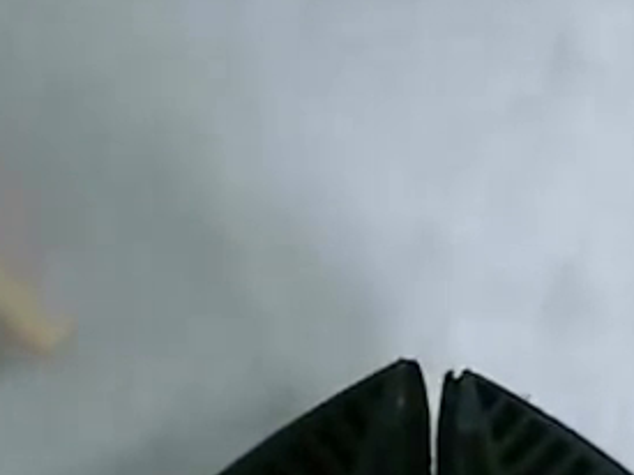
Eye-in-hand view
(1) Estimate depth: pixel (12, 319). Measure in millimeters.
Solution: 152 mm from the camera.
(2) Can you tell how far pixel (38, 330) is from the camera, in millimeters?
Solution: Roughly 153 mm from the viewpoint.
(3) Find the real distance, not the image one, between pixel (538, 365) and pixel (326, 51). Measure in millimeters.
Solution: Estimated: 60 mm.
(4) I'd like to know the distance between pixel (190, 95) and pixel (38, 330). Measure in millimeters.
Solution: About 39 mm.
(5) I want to know how far pixel (190, 95) is from the camera. Measure in millimeters.
Solution: It's roughly 158 mm from the lens.
(6) Guess how far pixel (58, 247) is from the lens. Measure in millimeters.
Solution: Pixel (58, 247) sits about 155 mm away.
(7) What is the distance between the camera and pixel (538, 365), in millimeters?
Solution: Estimated at 168 mm.
